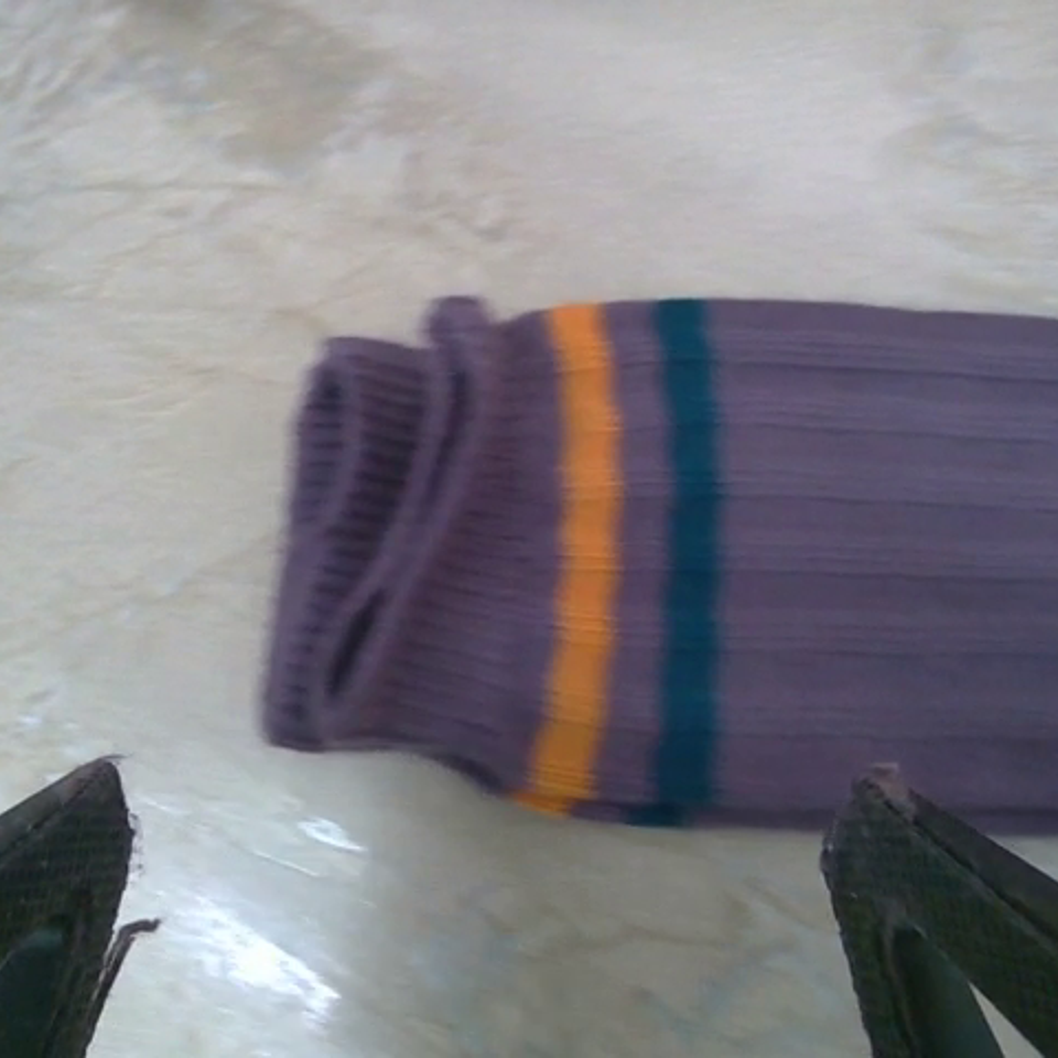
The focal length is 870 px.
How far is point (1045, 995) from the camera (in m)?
0.061
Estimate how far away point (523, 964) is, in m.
0.148
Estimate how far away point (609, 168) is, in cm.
18.7
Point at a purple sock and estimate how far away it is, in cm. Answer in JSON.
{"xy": [880, 552], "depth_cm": 15.1}
